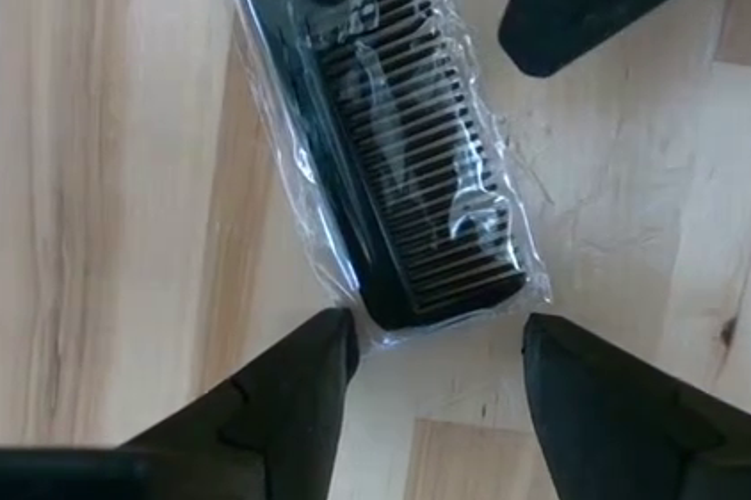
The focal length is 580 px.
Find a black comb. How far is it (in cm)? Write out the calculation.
Pixel: (365, 63)
Edge pixels: (298, 129), (465, 68)
Size in the image = √((465 - 298)² + (129 - 68)²) = 178 px
Actual size ≈ 2.6 cm
Distance from the camera = focal length × actual size / size in the image = 580 × 2.6 / 178 = 8.5 cm
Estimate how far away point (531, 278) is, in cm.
8.7
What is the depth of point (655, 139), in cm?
8.6
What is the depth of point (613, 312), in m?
0.089
